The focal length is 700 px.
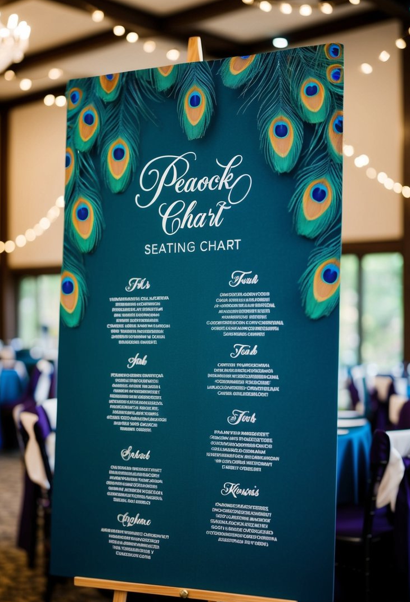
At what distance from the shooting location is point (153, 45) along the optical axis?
8.79 meters

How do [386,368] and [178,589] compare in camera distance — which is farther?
[386,368]

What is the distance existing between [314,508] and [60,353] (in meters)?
1.01

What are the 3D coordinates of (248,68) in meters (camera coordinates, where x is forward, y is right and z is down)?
(2.28, 0.14, -0.76)

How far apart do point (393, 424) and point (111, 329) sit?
145 inches

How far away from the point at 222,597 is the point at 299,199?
127cm

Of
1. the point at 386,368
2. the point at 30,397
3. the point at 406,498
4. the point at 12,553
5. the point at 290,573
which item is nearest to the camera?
the point at 290,573

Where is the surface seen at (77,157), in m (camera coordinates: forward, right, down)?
(2.48, -0.45, -0.51)

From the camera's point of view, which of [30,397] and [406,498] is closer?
[406,498]

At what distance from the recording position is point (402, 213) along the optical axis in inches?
350

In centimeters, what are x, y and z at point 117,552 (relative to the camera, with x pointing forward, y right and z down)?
(232, -29, 83)

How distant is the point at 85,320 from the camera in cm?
244

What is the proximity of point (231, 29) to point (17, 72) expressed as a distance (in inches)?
154

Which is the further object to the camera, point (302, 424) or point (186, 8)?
point (186, 8)

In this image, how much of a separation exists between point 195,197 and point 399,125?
7.24m

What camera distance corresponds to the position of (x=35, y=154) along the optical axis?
42.2 feet

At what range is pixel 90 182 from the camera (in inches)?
97.0

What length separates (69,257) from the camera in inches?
97.8

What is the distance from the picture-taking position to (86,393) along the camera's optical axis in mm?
2420

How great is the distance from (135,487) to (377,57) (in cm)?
808

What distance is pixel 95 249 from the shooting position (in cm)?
245

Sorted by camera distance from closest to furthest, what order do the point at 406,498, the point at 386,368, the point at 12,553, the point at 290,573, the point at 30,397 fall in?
1. the point at 290,573
2. the point at 406,498
3. the point at 12,553
4. the point at 30,397
5. the point at 386,368

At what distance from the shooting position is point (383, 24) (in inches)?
353
